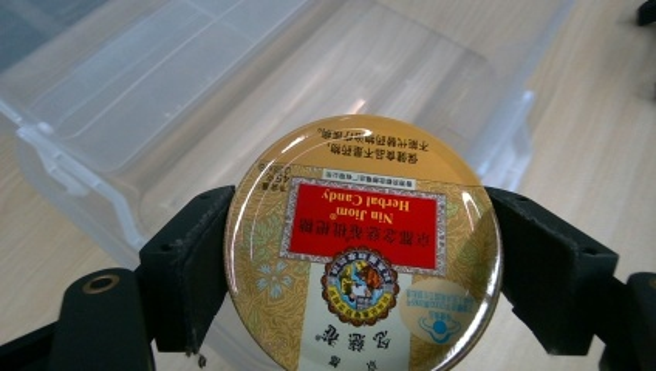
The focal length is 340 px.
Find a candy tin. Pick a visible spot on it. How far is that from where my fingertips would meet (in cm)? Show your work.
Where the fingertips would meet: pixel (356, 207), depth ~ 11.4 cm
Candy tin: pixel (362, 245), depth ~ 7.6 cm
Forward = object depth - fingertip depth = 7.6 - 11.4 = -3.8 cm
Right of the fingertips ~ -0.2 cm
Down from the fingertips ~ 0.6 cm
Straight-line distance = sqrt(forward**2 + right**2 + down**2) = sqrt((-3.8)**2 + (-0.2)**2 + 0.6**2) = 3.9 cm
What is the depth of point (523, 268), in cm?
8.0
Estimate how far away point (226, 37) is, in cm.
32.1
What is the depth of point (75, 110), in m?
0.284
